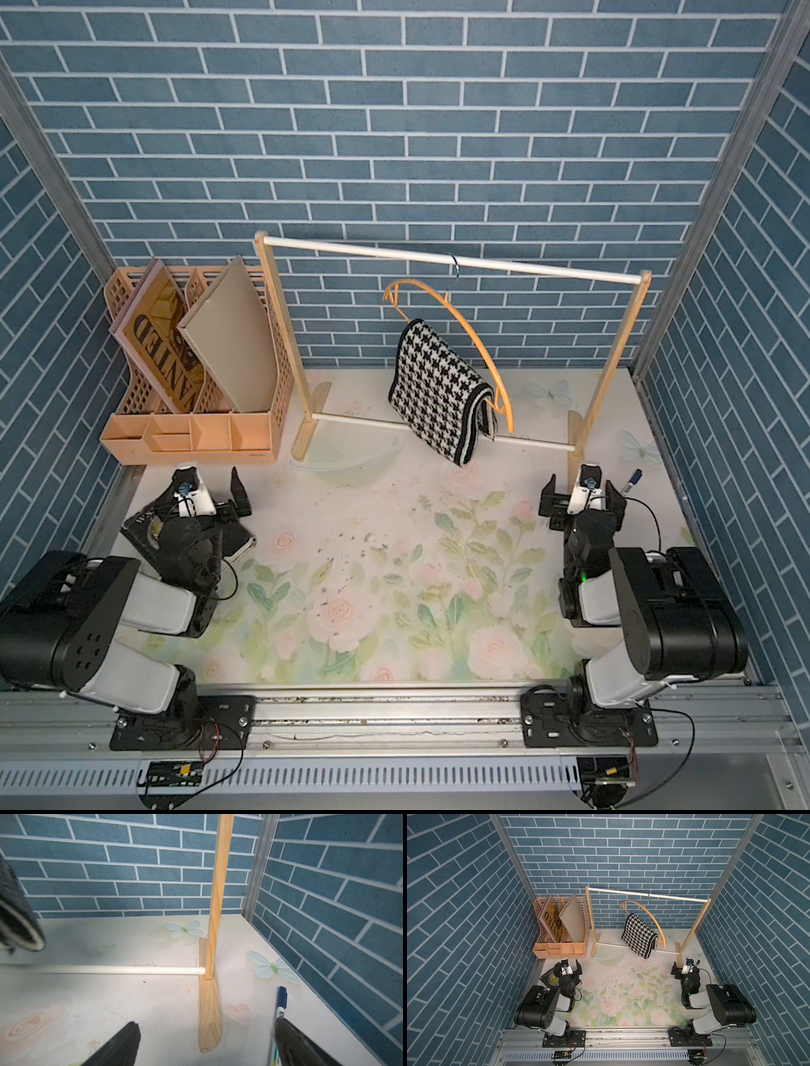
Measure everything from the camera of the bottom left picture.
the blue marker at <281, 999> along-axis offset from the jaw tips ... 115mm.
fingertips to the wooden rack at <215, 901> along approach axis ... 118mm.
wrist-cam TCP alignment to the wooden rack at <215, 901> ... 13mm right, then 54mm up.
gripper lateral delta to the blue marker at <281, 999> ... 131mm right.
